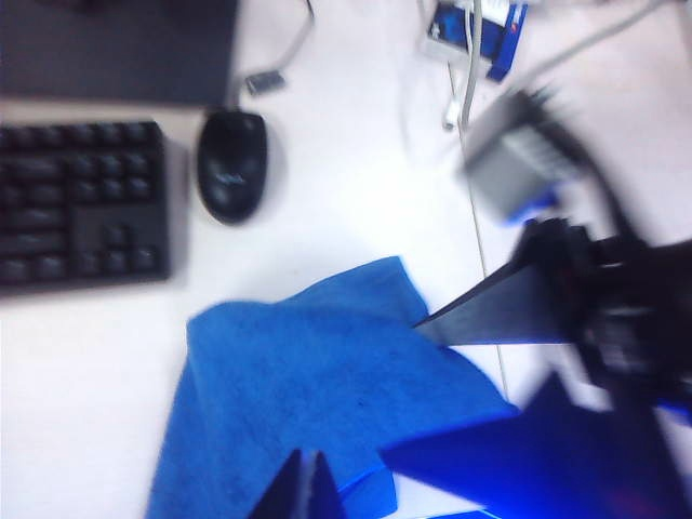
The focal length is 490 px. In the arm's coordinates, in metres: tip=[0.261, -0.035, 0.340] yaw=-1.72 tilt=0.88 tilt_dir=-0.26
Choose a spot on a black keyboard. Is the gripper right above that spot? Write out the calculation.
Black keyboard: at (81, 200)
Spot straight below the gripper: (284, 448)
Offset right in the picture ≈ -0.173 m
Offset up in the picture ≈ 0.180 m
Picture right, in the arm's axes = (cos(yaw), sin(yaw)) = (cos(-1.72), sin(-1.72)) = (-0.149, -0.989)
Picture up, in the arm's axes = (-sin(yaw), cos(yaw)) = (0.989, -0.149)
Move = offset right · picture right + offset up · picture up = -0.173 · (-0.149, -0.989) + 0.180 · (0.989, -0.149) = (0.204, 0.144) m
Goal = tip + move = (0.261, -0.035) + (0.204, 0.144) = (0.465, 0.109) m
Length of the move = √(0.204² + 0.144²) = 0.250 m
Lined up (within 0.02 m)? 0.250 ≥ 0.02, so no
